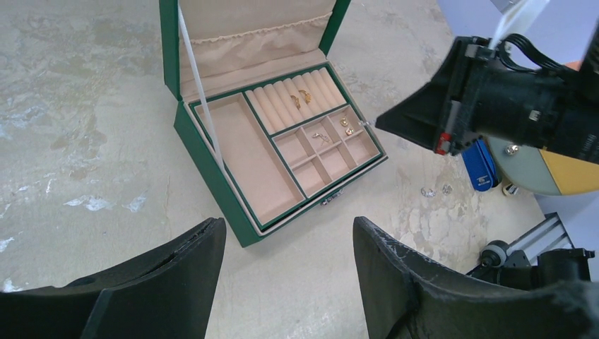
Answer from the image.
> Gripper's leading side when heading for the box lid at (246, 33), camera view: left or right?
left
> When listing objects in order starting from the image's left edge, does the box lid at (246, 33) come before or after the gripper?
before
